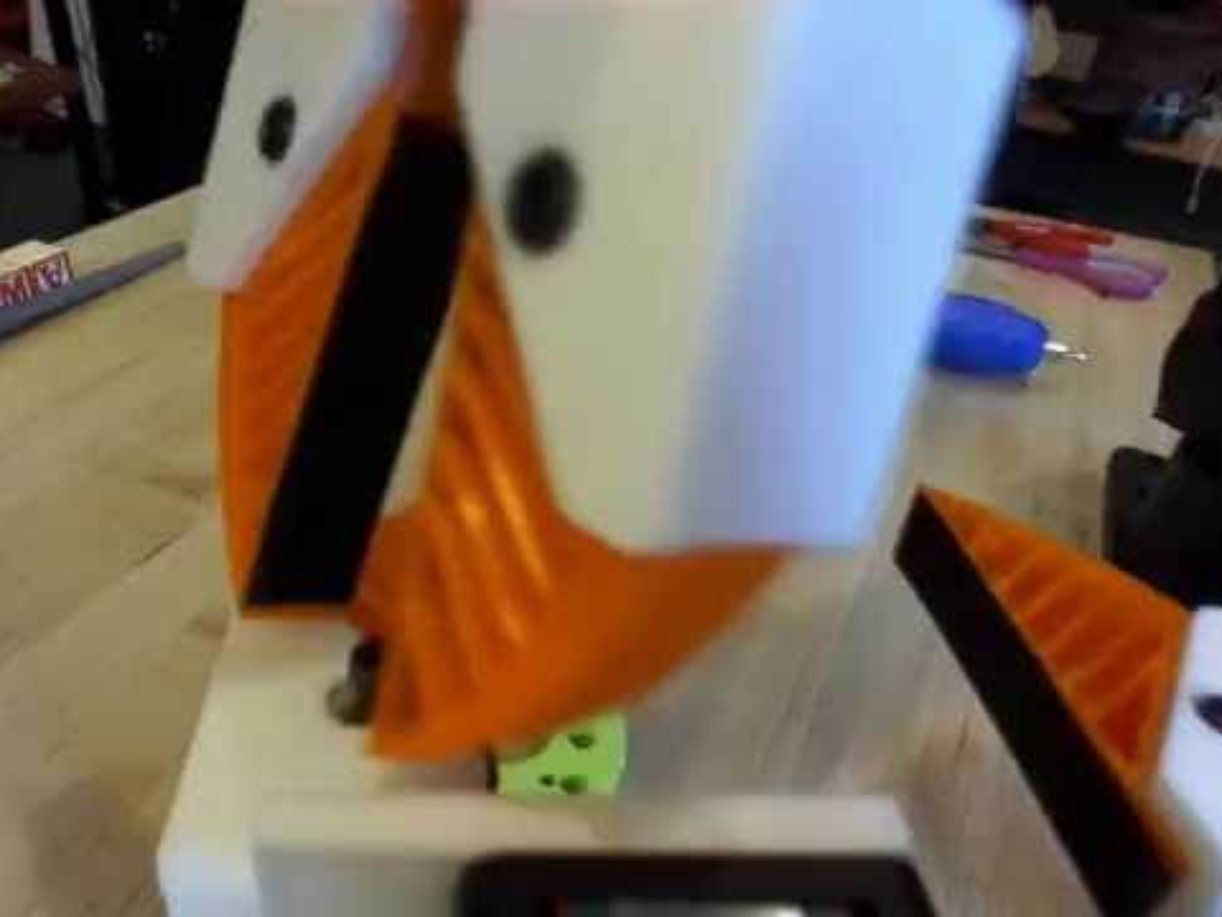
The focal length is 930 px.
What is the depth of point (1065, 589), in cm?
10.5
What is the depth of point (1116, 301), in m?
0.69
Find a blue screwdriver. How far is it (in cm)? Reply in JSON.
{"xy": [991, 342], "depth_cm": 56.6}
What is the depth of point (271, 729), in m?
0.12
